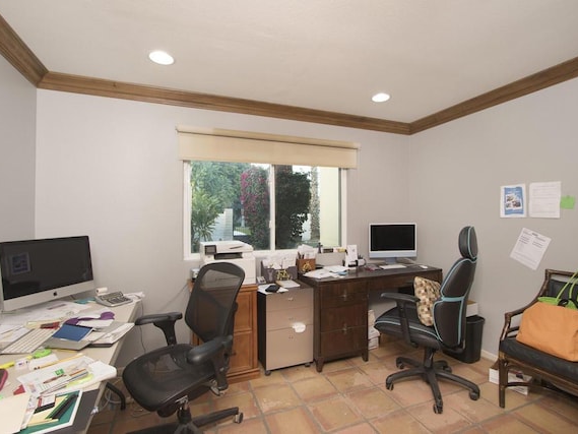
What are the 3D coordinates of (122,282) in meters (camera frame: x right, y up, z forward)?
(-1.45, -0.57, 2.62)

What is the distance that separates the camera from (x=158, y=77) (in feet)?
8.11

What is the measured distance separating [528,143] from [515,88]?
1.61 feet

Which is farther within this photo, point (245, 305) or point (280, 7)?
point (245, 305)

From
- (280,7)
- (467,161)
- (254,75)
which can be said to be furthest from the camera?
(467,161)

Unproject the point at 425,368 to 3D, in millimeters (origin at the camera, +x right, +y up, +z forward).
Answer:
(1120, -1244, 2411)

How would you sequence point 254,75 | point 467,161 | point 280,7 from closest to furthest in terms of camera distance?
point 280,7, point 254,75, point 467,161

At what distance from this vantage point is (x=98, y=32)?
188 cm

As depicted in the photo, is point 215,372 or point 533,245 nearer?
point 215,372

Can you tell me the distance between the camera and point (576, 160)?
7.28 feet

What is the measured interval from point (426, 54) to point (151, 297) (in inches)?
116

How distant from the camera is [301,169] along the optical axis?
11.1 feet

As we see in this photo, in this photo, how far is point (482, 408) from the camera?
6.96 ft

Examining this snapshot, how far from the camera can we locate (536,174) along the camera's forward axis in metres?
2.45

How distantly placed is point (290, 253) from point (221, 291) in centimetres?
148

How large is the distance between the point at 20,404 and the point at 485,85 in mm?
3552

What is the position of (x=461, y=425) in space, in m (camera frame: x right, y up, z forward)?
(1.16, -1.40, 1.96)

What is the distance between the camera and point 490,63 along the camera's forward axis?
2.20 m

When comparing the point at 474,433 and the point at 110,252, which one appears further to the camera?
the point at 110,252

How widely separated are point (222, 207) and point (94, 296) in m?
1.30

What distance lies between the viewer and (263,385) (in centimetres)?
247

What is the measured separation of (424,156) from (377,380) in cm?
254

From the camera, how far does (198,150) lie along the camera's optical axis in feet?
9.25
